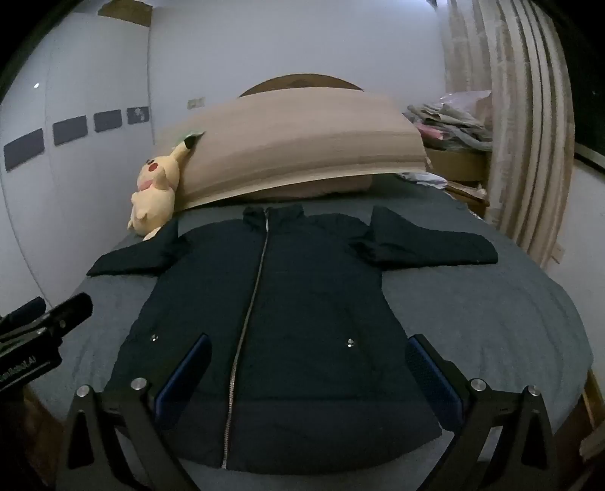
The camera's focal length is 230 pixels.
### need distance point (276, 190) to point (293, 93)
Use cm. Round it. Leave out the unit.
47

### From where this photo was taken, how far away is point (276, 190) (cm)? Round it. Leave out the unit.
84

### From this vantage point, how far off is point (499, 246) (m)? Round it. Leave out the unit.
0.53

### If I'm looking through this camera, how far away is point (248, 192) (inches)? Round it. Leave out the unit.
32

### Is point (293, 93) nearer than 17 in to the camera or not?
No.

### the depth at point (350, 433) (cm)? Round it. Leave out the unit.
20

